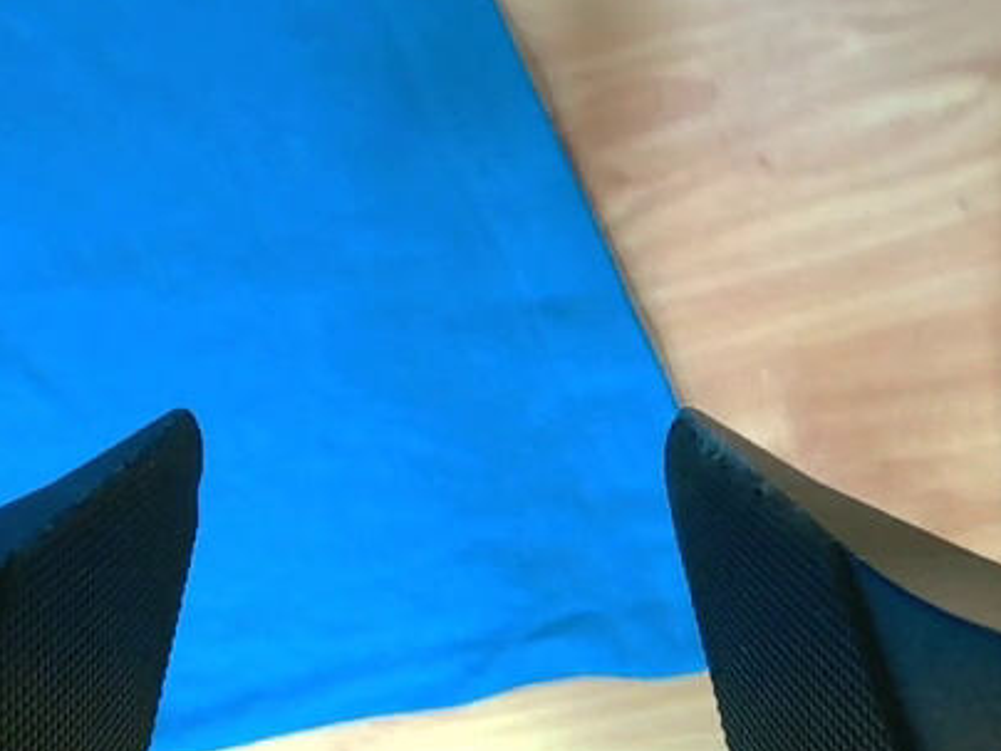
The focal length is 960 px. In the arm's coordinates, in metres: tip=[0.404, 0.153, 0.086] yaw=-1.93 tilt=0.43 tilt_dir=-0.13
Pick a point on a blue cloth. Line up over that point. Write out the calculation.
Blue cloth: pixel (97, 100)
Going straight down, the gripper lands at: (470, 270)
Gap right in the image: about -0.078 m
Gap up in the image: about 0.037 m
Image right, in the arm's axes = (cos(yaw), sin(yaw)) = (cos(-1.93), sin(-1.93)) = (-0.352, -0.936)
Image up, in the arm's axes = (-sin(yaw), cos(yaw)) = (0.936, -0.352)
Move = gap right * image right + gap up * image up = -0.078 * (-0.352, -0.936) + 0.037 * (0.936, -0.352) = (0.062, 0.060) m
Target = tip + move = (0.404, 0.153) + (0.062, 0.060) = (0.466, 0.213) m
Length of the move = sqrt(0.062^2 + 0.060^2) = 0.086 m
Already lined up (within 0.02 m)? 0.086 >= 0.02, so no
